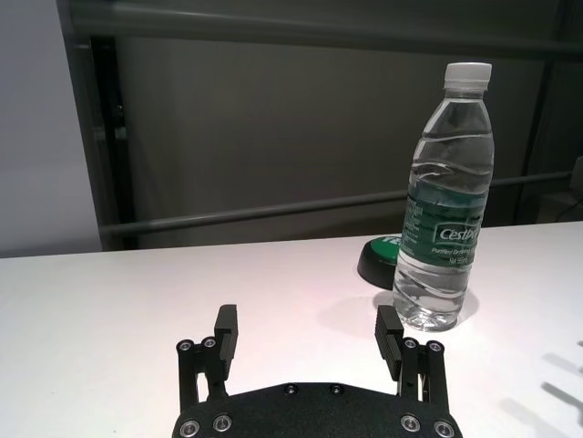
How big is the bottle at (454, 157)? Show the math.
Real size: about 21.6 cm
Edges: (420, 328), (473, 63)
Size in the image = sqrt((473 - 420)^2 + (328 - 63)^2) = 270 px
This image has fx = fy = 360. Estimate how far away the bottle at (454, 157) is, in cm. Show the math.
Depth = focal length * real size / size in the image = 360 * 21.6 / 270 = 28.8 cm
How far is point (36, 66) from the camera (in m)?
0.380
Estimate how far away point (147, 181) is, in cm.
81.9
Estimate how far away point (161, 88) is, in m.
0.759
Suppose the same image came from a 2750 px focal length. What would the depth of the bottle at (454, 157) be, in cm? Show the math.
Depth = focal length * real size / size in the image = 2750 * 21.6 / 270 = 220.0 cm
